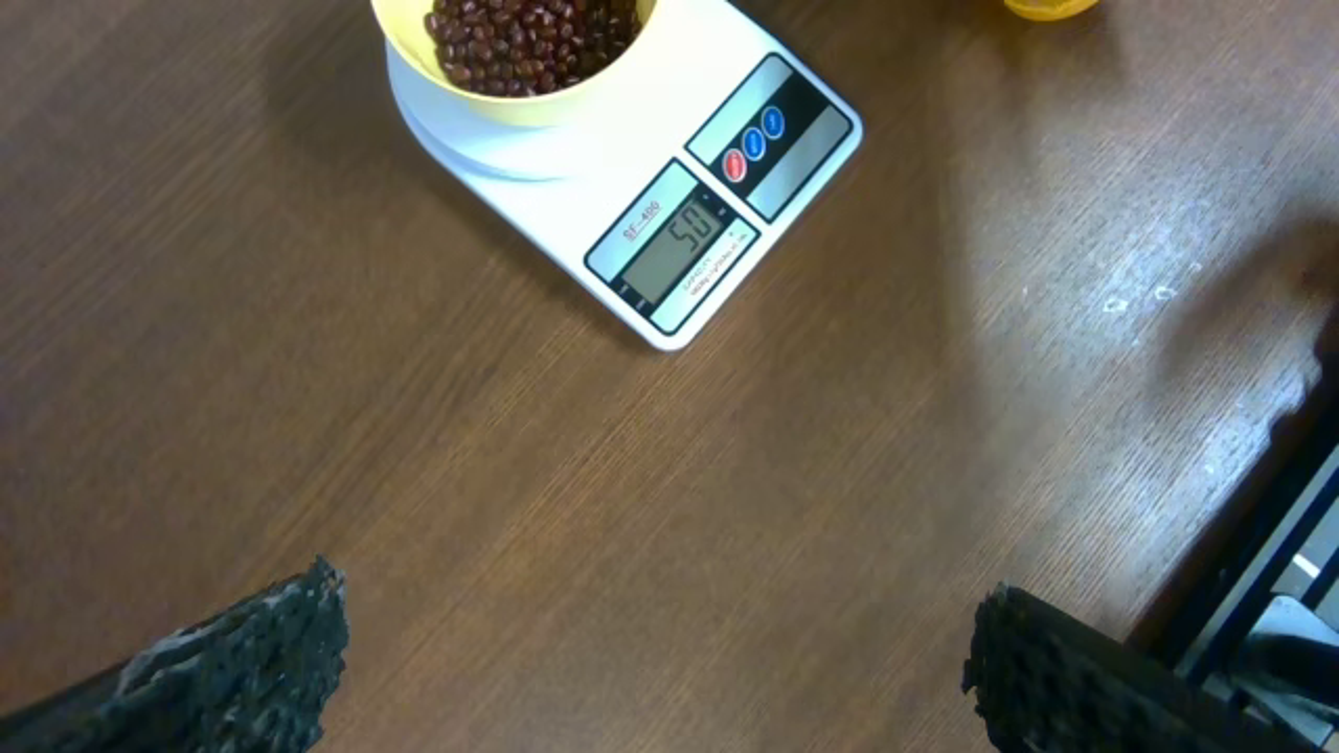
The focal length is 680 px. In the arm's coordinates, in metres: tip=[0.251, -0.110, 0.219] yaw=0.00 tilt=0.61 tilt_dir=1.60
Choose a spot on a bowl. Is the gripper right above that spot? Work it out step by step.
Bowl: at (555, 107)
Spot straight below the gripper: (674, 521)
Error right in the image ≈ -0.050 m
Error up in the image ≈ 0.168 m
Image right, in the arm's axes = (cos(yaw), sin(yaw)) = (cos(0.00), sin(0.00)) = (1.000, 0.000)
Image up, in the arm's axes = (-sin(yaw), cos(yaw)) = (0.000, 1.000)
Move = error right × image right + error up × image up = -0.050 × (1.000, 0.000) + 0.168 × (0.000, 1.000) = (-0.050, 0.168) m
New position = tip + move = (0.251, -0.110) + (-0.050, 0.168) = (0.201, 0.058) m
Distance to move = √((-0.050)² + 0.168²) = 0.175 m
Lined up (within 0.02 m)? 0.175 ≥ 0.02, so no
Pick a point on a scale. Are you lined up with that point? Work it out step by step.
Scale: at (657, 191)
Spot straight below the gripper: (674, 521)
Error right in the image ≈ -0.010 m
Error up in the image ≈ 0.153 m
Image right, in the arm's axes = (cos(yaw), sin(yaw)) = (cos(0.00), sin(0.00)) = (1.000, 0.000)
Image up, in the arm's axes = (-sin(yaw), cos(yaw)) = (0.000, 1.000)
Move = error right × image right + error up × image up = -0.010 × (1.000, 0.000) + 0.153 × (0.000, 1.000) = (-0.010, 0.153) m
New position = tip + move = (0.251, -0.110) + (-0.010, 0.153) = (0.241, 0.043) m
Distance to move = √((-0.010)² + 0.153²) = 0.153 m
Lined up (within 0.02 m)? 0.153 ≥ 0.02, so no
